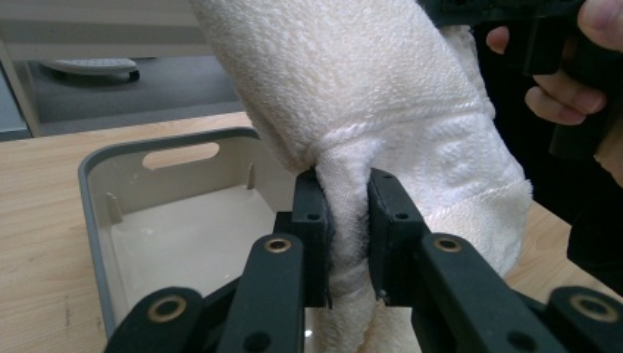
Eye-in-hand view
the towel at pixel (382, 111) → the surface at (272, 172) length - 29 cm.
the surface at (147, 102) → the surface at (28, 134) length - 51 cm.
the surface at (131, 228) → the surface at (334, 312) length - 32 cm.
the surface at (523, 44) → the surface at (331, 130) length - 17 cm.
